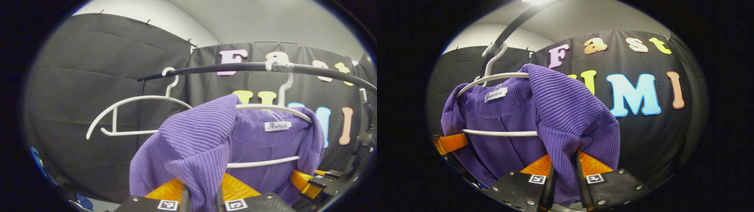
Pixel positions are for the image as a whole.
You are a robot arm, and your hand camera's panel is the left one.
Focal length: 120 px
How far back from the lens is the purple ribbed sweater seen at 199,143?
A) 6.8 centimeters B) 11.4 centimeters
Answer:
B
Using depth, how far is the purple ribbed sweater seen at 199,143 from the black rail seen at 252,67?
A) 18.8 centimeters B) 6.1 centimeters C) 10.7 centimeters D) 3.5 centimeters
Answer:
A
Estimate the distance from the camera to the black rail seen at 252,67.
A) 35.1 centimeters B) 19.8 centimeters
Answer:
B
